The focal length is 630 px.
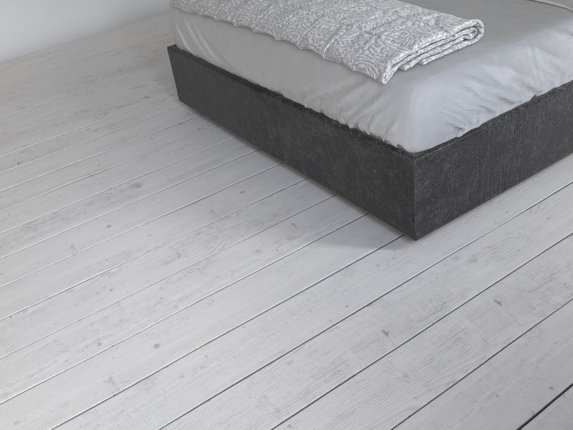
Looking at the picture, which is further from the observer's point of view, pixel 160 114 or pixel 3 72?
pixel 3 72

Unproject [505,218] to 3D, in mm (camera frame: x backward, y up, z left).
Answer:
(-2030, -10, -702)

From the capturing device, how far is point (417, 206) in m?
1.86

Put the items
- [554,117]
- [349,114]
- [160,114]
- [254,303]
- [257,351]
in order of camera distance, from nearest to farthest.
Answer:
[257,351]
[254,303]
[349,114]
[554,117]
[160,114]

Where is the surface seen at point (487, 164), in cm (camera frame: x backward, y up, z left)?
(-197, 16, -63)

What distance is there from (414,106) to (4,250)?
4.96 ft

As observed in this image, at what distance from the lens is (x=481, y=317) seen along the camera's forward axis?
1676mm

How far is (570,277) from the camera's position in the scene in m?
1.76

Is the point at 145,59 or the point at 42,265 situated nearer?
the point at 42,265

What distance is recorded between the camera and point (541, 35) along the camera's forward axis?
1.93 metres

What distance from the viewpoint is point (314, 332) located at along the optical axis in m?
1.71

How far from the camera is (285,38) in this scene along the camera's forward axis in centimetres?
210

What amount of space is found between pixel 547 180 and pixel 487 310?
71 cm

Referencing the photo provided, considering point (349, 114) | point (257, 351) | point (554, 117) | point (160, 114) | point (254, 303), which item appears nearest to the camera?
point (257, 351)

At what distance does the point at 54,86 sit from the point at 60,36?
3.13ft

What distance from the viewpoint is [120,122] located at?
3.08 meters

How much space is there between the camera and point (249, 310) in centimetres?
182

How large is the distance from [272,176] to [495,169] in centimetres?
84

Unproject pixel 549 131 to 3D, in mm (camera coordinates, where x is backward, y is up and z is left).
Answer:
(-2098, 277, -873)

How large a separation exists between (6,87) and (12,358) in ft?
8.12

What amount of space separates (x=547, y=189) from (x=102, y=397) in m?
1.54

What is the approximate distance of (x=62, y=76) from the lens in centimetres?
378
